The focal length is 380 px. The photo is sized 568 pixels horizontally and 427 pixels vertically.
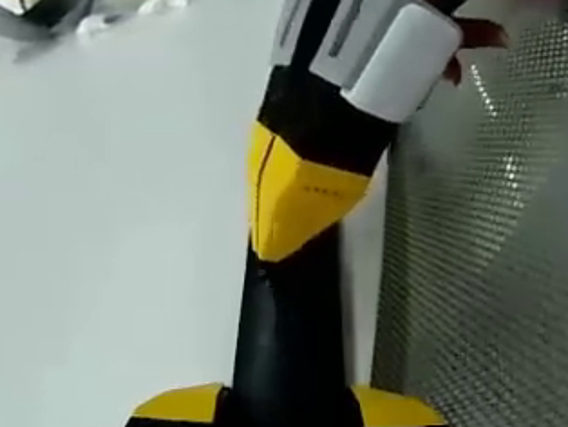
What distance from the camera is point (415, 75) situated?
0.081m

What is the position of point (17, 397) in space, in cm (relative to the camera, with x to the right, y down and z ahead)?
(-11.2, 7.8, 11.8)

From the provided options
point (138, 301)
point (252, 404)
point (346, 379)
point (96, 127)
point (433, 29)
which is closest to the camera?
point (433, 29)

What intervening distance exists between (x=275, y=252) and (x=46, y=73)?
363mm

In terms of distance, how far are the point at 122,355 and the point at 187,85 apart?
0.214m

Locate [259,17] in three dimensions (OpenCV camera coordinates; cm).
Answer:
(-2.9, -22.3, 39.5)

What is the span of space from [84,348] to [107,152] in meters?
0.133

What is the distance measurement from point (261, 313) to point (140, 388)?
2.20 inches

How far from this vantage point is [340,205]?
0.109 m

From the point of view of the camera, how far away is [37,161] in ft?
0.733

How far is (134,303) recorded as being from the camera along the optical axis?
0.152 m

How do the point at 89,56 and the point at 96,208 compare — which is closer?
the point at 96,208

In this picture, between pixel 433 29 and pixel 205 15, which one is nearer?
pixel 433 29

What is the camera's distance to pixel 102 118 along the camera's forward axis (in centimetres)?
25.5

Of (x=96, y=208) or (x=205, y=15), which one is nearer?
(x=96, y=208)

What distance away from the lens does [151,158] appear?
220mm

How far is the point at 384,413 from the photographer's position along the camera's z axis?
0.276ft

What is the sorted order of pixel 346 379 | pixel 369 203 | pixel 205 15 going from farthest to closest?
pixel 205 15 → pixel 369 203 → pixel 346 379

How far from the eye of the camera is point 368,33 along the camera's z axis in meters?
0.078

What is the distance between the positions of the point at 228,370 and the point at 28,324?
0.320 feet

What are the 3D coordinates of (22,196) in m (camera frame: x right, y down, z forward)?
(-0.165, -0.009, 0.200)

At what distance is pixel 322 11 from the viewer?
0.107 meters

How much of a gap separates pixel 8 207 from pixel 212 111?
0.153 m
